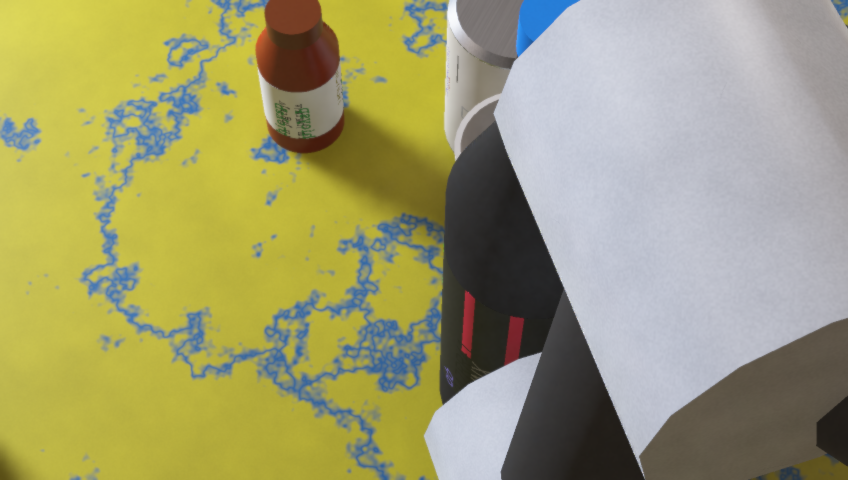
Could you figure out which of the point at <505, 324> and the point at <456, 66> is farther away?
The point at <456, 66>.
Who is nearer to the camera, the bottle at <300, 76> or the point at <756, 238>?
The point at <756, 238>.
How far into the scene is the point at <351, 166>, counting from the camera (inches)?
~31.8 inches.
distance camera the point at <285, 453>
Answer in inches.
~28.3 inches.
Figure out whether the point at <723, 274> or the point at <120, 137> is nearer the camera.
The point at <723, 274>.
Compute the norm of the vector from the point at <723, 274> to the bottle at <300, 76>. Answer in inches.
~19.5 inches.
